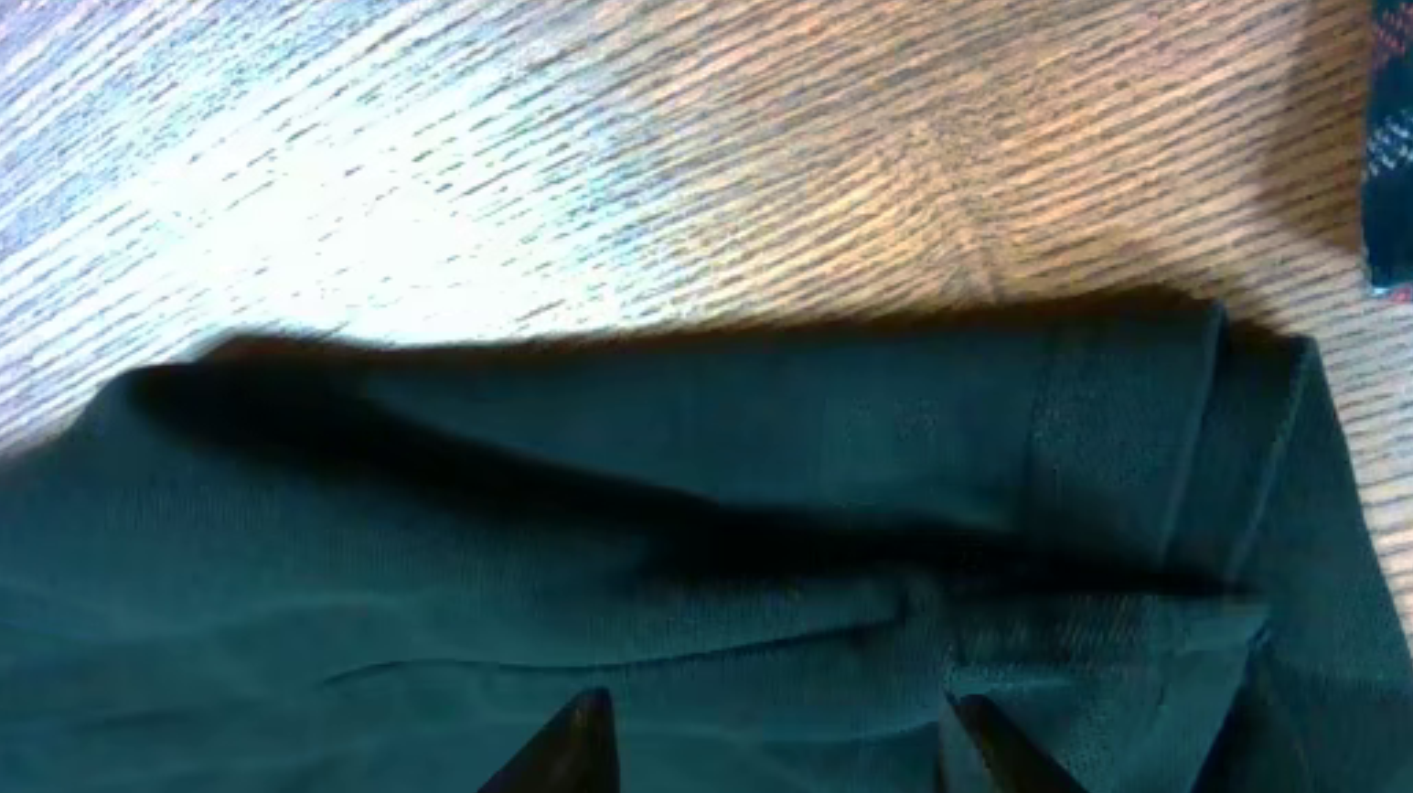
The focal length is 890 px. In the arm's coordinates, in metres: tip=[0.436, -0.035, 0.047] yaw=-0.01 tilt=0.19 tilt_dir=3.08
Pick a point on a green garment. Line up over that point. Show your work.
Green garment: at (286, 588)
Spot straight below the gripper: (861, 497)
Offset right in the image ≈ -0.106 m
Offset up in the image ≈ -0.027 m
Image right, in the arm's axes = (cos(yaw), sin(yaw)) = (cos(-0.01), sin(-0.01)) = (1.000, -0.010)
Image up, in the arm's axes = (-sin(yaw), cos(yaw)) = (0.010, 1.000)
Move = offset right × image right + offset up × image up = -0.106 × (1.000, -0.010) + (-0.027) × (0.010, 1.000) = (-0.106, -0.026) m
Target = tip + move = (0.436, -0.035) + (-0.106, -0.026) = (0.330, -0.061) m
Length of the move = √((-0.106)² + (-0.026)²) = 0.109 m
Lined up already (within 0.02 m)? 0.109 ≥ 0.02, so no
